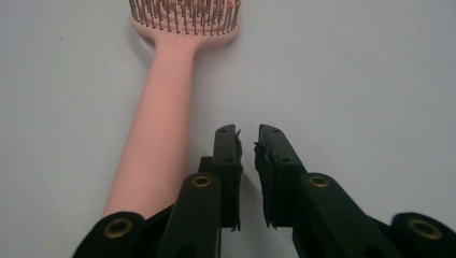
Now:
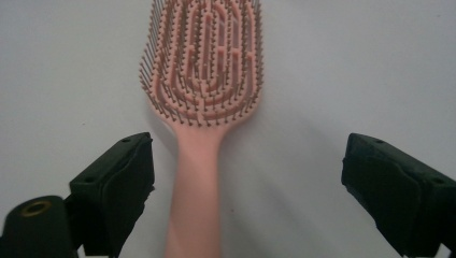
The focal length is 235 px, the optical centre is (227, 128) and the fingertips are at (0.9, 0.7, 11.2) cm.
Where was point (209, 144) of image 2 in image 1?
[186, 46]
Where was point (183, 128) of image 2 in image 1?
[162, 33]
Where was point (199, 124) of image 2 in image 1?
[178, 31]
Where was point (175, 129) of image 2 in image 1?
[154, 34]
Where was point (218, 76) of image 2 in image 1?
[199, 7]
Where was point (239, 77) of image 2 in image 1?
[219, 9]
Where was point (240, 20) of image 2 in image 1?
out of view
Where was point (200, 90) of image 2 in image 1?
[181, 13]
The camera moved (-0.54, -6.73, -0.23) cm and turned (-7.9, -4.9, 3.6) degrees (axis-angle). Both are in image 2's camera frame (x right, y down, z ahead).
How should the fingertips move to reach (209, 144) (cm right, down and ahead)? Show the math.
In image 1: (186, 46)
Lens distortion: small
Without the rotation = (186, 46) rotated by (7.9, 4.9, -3.6) degrees = (198, 11)
Parallax in y = 11 - 144 = -133 px
Pixels from centre = 11 - 128 = -117 px
Depth = (focal length * move down - pixels from centre * move ahead) / parallax = (235 * (-6.73) - (-117) * (-0.23)) / (-133) = (-1581.55 - 26.91) / (-133) = -1608.46 / (-133) = 12.1 cm
Right of the camera = (x - centre x) * depth / focal length = (209 - 227) * 12.1 / 235 = -0.9 cm
Down from the camera = (y - centre y) * depth / focal length = (144 - 128) * 12.1 / 235 = 0.8 cm
From the fingertips = (right, down, depth) - fingertips = (-0.9, 0.8, 12.1) - (0.9, 0.7, 11.2) = (-1.8, 0.1, 0.9) cm
Between the fingers? maybe
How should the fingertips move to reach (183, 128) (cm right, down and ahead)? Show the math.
In image 1: (162, 33)
Lens distortion: small
Without the rotation = (162, 33) rotated by (7.9, 4.9, -3.6) degrees = (173, -1)
Parallax in y = -1 - 128 = -129 px
Pixels from centre = -1 - 128 = -129 px
Depth = (focal length * move down - pixels from centre * move ahead) / parallax = (235 * (-6.73) - (-129) * (-0.23)) / (-129) = (-1581.55 - 29.67) / (-129) = -1611.22 / (-129) = 12.5 cm
Right of the camera = (x - centre x) * depth / focal length = (183 - 227) * 12.5 / 235 = -2.3 cm
Down from the camera = (y - centre y) * depth / focal length = (128 - 128) * 12.5 / 235 = 0.0 cm
From the fingertips = (right, down, depth) - fingertips = (-2.3, 0.0, 12.5) - (0.9, 0.7, 11.2) = (-3.2, -0.7, 1.3) cm
Between the fingers? maybe
